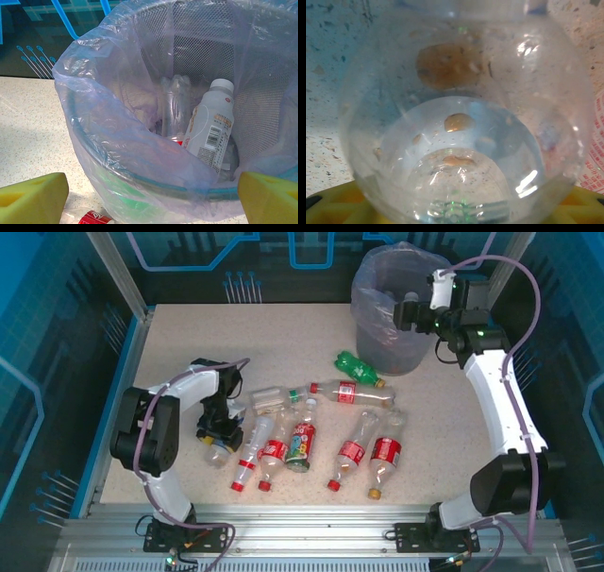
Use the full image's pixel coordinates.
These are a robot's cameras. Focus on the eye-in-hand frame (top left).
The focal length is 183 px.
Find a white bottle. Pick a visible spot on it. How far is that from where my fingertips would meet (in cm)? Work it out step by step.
Where the fingertips would meet: at (152, 181), depth ≈ 9.3 cm
White bottle: at (209, 126), depth ≈ 28.3 cm
Ahead = object depth − fingertip depth = 28.3 − 9.3 = 19.0 cm
Right of the fingertips ≈ 9.2 cm
Down from the fingertips ≈ -1.5 cm
Distance = √(ahead² + right² + down²) = √(19.0² + 9.2² + (-1.5)²) = 21.2 cm
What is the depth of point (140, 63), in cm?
28.4
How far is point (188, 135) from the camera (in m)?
0.292
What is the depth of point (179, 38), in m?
0.293
